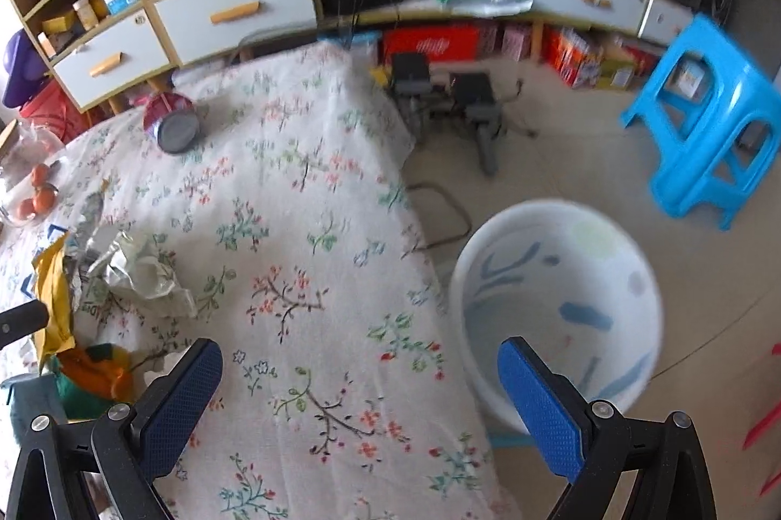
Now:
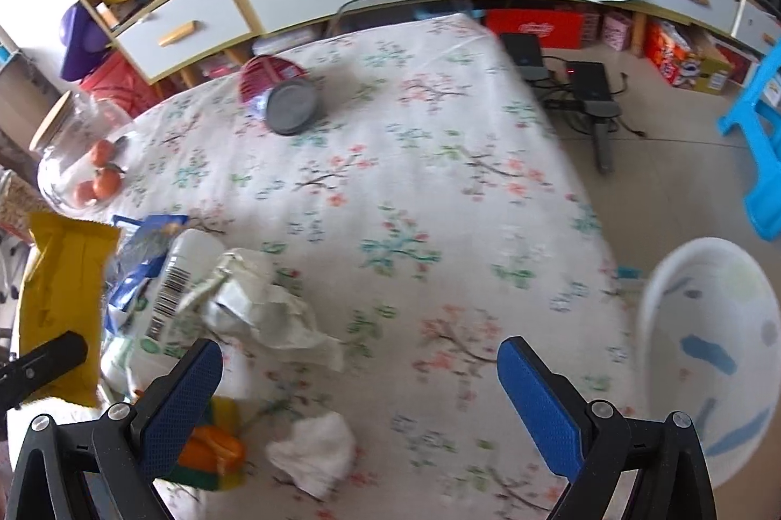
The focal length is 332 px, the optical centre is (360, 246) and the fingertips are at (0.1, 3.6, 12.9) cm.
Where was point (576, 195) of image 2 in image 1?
[387, 179]
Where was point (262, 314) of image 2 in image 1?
[136, 271]
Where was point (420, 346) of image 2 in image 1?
[252, 297]
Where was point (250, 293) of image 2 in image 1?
[129, 256]
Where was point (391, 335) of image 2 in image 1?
[232, 290]
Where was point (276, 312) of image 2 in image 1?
[148, 273]
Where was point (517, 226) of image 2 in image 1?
[330, 205]
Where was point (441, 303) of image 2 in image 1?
[267, 265]
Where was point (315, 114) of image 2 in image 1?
[197, 136]
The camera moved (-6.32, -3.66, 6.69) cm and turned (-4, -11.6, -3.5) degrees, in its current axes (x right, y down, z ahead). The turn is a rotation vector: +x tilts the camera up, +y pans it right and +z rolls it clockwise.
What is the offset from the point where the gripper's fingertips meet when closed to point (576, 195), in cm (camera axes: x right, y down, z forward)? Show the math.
Match in image 1: (387, 179)
Lens distortion: too large to triangulate
Depth by eye: about 18.0 cm
Right of the camera: about 14.0 cm
Down from the camera: about -3.3 cm
From the fingertips = (right, down, depth) - fingertips = (14.0, -3.3, 18.0) - (0.1, 3.6, 12.9) = (13.9, -6.9, 5.1) cm
Would the fingertips close on that exact spot? no
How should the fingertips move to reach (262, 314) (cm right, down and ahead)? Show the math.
Match in image 1: (136, 271)
Lens distortion: significant, but it mostly cancels in the depth
Corrected for the turn = (136, 271) rotated by (4, 11.6, 3.5) degrees = (223, 236)
Parallax in y = 236 - 314 = -78 px
Pixels from centre = 236 - 246 = -10 px
Depth = (focal length * move down - pixels from centre * move ahead) / parallax = (332 * (-3.66) - (-10) * 6.69) / (-78) = (-1215.12 - (-66.9)) / (-78) = -1148.22 / (-78) = 14.7 cm
Right of the camera: about -4.6 cm
Down from the camera: about 3.2 cm
From the fingertips = (right, down, depth) - fingertips = (-4.6, 3.2, 14.7) - (0.1, 3.6, 12.9) = (-4.7, -0.4, 1.8) cm
Would the fingertips close on that exact spot? no
